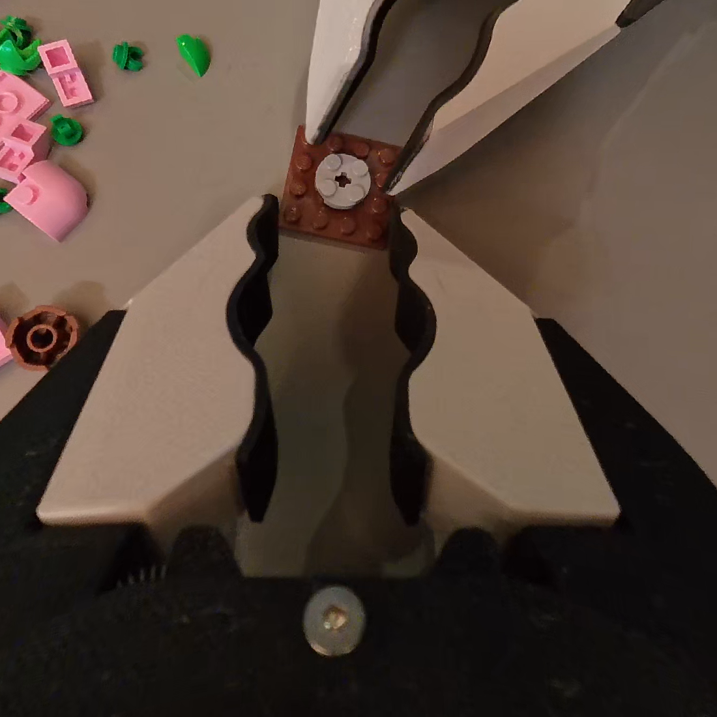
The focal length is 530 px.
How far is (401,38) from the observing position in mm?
157

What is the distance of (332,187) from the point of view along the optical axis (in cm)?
14.2

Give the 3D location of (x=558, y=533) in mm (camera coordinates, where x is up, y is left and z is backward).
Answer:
(-19, -23, -67)

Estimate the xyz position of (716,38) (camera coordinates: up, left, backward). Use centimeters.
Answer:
(11.9, -13.2, -17.9)

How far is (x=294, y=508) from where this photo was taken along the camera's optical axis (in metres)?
0.145

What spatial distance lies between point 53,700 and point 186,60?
0.151m

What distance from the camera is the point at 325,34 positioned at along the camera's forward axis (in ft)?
0.372

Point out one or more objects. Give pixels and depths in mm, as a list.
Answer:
- brown square plate (331, 234): 147 mm

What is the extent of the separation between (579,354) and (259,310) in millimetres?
57

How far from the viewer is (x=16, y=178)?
0.419 feet

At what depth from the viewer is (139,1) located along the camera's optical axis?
14.1cm

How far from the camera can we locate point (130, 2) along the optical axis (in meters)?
0.141

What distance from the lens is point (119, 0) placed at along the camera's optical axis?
140 mm
